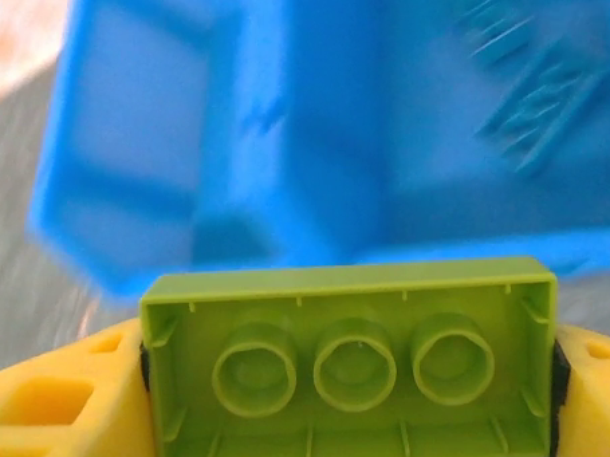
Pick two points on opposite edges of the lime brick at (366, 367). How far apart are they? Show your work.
Actual size ≈ 5.8 cm
Opposite edges: (151, 378), (550, 359)
Size in pixels = √((550 − 151)² + (378 − 359)²) = 399 px
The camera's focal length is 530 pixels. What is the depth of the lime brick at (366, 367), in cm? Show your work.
Depth = focal length × actual size / size in pixels = 530 × 5.8 / 399 = 7.7 cm
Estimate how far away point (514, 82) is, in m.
0.273
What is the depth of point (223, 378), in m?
0.077
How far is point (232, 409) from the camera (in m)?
0.076
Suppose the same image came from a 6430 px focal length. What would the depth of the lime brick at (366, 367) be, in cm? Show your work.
Depth = focal length × actual size / size in pixels = 6430 × 5.8 / 399 = 93.5 cm
